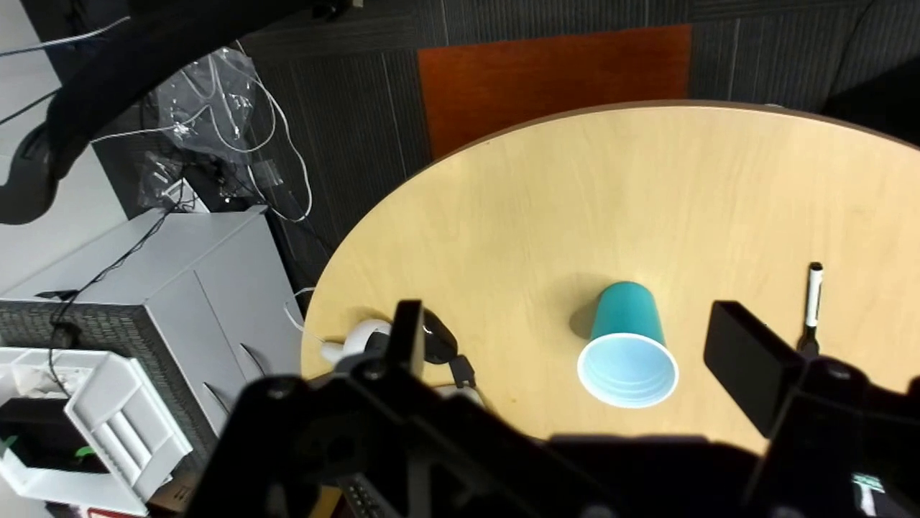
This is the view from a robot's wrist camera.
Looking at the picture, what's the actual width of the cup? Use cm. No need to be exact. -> 9cm.
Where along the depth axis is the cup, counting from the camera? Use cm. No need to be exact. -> 53cm.
